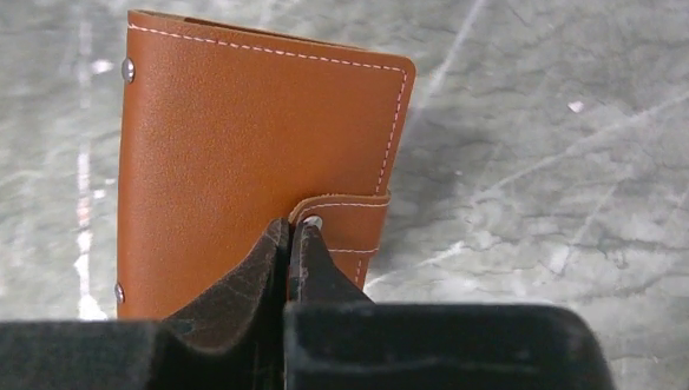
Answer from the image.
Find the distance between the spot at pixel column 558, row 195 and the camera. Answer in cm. It's roughly 19.6 cm from the lens.
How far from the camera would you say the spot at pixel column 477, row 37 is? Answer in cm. I'd say 19.3 cm.
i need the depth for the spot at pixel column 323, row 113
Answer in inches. I'd say 5.6 in.
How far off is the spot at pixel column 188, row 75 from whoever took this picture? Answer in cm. About 13.3 cm from the camera.
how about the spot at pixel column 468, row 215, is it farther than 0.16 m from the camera yes
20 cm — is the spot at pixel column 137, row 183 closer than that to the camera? yes
